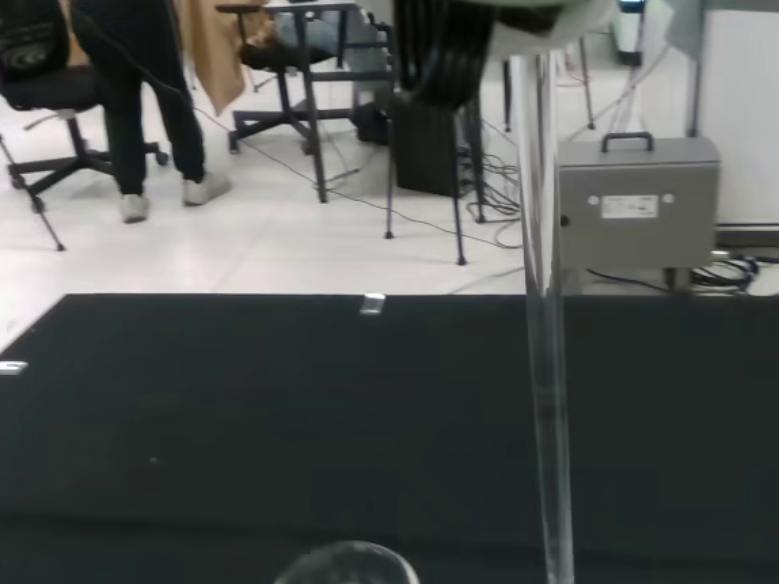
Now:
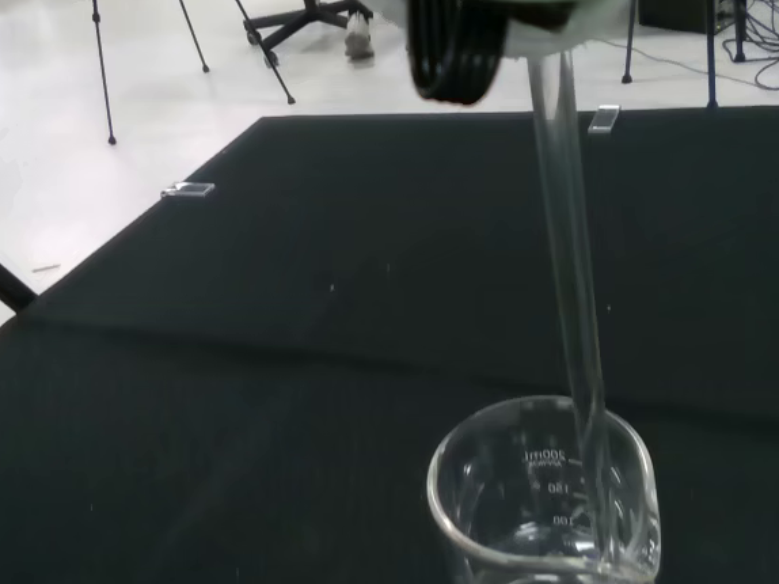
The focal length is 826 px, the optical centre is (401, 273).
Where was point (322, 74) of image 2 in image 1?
[93, 222]
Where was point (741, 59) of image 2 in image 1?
[482, 220]
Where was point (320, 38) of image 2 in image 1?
[91, 185]
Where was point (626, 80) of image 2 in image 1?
[388, 236]
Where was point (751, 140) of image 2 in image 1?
[483, 323]
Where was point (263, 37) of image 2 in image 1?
[30, 182]
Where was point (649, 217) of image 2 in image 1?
[412, 388]
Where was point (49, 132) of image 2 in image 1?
out of view
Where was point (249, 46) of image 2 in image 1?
[12, 190]
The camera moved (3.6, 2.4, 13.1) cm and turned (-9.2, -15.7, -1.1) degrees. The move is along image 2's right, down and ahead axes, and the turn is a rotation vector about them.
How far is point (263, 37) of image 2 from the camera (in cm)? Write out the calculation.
In image 1: (30, 182)
Lens distortion: small
Corrected for the turn = (30, 182) rotated by (9.2, 15.7, 1.1) degrees = (274, 51)
Parallax in y = 51 - 37 = 14 px
Pixels from centre = 51 - 273 = -222 px
Depth = (focal length × move down - pixels from centre × move ahead) / parallax = (826 × 2.4 - (-222) × 13.1) / 14 = (1982.4 - (-2908.2)) / 14 = 4890.6 / 14 = 349.3 cm
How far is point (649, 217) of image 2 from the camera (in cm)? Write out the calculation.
In image 1: (412, 388)
Lens distortion: small
Corrected for the turn = (412, 388) rotated by (9.2, 15.7, 1.1) degrees = (643, 258)
Parallax in y = 258 - 217 = 41 px
Pixels from centre = 258 - 273 = -15 px
Depth = (focal length × move down - pixels from centre × move ahead) / parallax = (826 × 2.4 - (-15) × 13.1) / 41 = (1982.4 - (-196.5)) / 41 = 2178.9 / 41 = 53.1 cm
